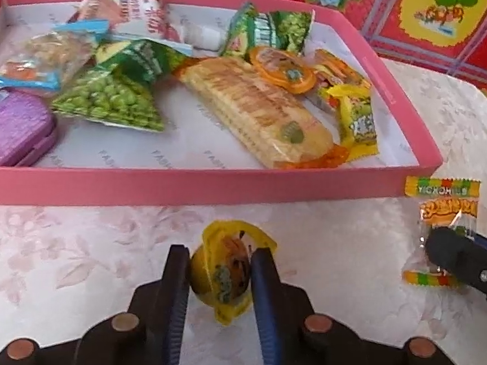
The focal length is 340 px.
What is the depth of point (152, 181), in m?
0.13
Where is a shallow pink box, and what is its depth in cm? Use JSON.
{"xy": [146, 186], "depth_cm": 13.7}
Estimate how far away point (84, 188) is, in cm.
13.2
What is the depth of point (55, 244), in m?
0.13
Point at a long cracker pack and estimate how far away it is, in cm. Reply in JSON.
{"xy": [259, 116], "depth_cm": 17.0}
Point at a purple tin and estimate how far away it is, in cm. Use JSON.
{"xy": [0, 130], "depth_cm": 14.1}
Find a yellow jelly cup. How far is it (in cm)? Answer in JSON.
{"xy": [225, 275], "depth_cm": 10.9}
